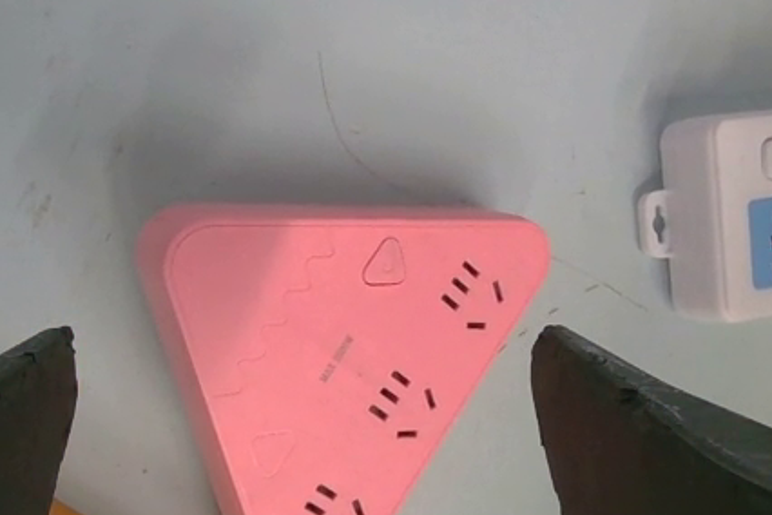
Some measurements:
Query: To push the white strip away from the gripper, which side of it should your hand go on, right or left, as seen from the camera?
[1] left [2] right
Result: 1
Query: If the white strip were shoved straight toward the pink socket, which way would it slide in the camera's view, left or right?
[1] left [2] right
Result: 1
